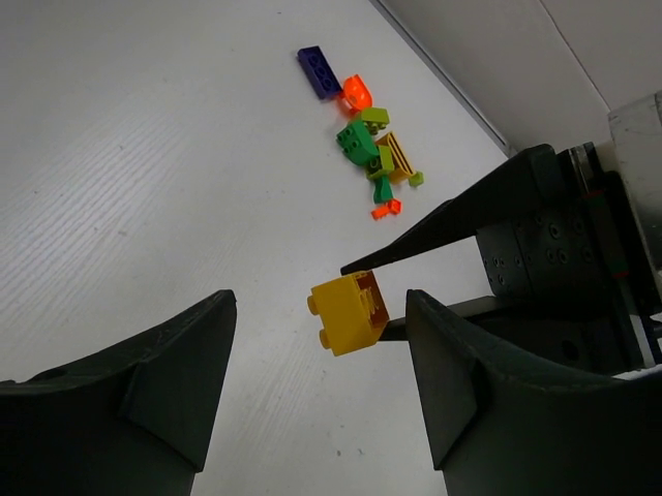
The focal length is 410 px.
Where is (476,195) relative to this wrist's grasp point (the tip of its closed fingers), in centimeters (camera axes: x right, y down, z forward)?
(6.3, -3.9, 1.1)

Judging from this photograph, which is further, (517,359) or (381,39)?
(381,39)

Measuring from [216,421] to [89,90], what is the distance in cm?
30.2

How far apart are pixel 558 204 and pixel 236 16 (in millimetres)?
438

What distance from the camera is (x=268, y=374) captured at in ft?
1.23

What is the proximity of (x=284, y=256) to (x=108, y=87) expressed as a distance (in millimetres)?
220

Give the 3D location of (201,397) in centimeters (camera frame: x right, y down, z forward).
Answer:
(-3.6, 3.9, 11.0)

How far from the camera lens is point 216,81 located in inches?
16.40

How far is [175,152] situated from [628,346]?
0.36 m

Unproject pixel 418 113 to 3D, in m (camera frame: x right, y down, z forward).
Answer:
(0.125, -0.209, 0.598)

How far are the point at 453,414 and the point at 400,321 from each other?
0.12 m

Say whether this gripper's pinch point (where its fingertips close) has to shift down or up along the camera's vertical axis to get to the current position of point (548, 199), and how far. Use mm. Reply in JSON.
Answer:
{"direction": "up", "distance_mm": 34}

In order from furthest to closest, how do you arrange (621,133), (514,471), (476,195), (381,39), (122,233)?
(381,39) > (122,233) > (476,195) > (621,133) > (514,471)

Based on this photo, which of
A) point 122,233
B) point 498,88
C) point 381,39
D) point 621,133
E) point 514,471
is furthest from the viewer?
point 498,88

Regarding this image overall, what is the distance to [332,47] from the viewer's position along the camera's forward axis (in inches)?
20.73

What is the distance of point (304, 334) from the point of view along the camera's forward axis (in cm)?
40.5

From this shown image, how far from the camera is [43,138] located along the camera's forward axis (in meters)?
0.32

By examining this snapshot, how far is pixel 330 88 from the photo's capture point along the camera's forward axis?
1.627 ft

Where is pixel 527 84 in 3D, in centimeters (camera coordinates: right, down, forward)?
(32.9, -29.0, 68.4)

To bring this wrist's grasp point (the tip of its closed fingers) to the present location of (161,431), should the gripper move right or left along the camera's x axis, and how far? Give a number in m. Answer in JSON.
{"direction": "left", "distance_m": 0.031}

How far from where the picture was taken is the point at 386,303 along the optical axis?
0.47 m

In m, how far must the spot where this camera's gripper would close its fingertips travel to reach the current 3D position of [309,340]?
0.27

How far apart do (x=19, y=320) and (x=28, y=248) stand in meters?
0.05

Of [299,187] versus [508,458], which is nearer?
[508,458]

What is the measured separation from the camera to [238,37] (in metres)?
0.45

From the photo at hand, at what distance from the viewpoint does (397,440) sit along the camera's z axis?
0.44 m

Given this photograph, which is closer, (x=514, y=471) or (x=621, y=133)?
(x=514, y=471)
